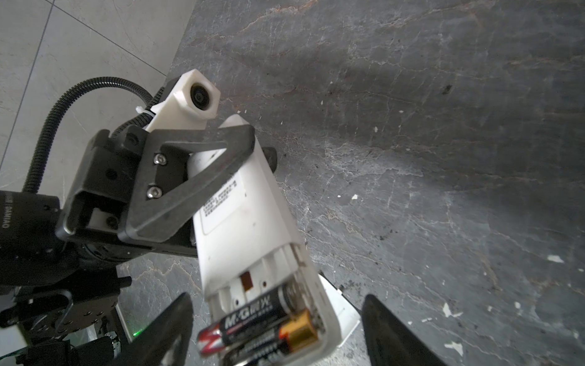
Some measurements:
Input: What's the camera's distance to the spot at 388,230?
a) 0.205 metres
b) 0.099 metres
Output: a
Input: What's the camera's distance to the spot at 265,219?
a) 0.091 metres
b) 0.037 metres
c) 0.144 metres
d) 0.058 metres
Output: a
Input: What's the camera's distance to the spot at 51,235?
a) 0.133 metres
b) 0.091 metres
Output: a
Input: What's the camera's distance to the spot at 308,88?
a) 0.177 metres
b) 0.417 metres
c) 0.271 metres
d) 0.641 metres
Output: c
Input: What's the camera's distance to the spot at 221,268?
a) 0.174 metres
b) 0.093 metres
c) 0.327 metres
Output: b
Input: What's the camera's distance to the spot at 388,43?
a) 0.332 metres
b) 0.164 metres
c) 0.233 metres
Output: c
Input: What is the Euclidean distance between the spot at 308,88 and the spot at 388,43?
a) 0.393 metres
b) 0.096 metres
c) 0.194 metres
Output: b
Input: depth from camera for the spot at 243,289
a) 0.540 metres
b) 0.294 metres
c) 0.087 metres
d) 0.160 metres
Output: c
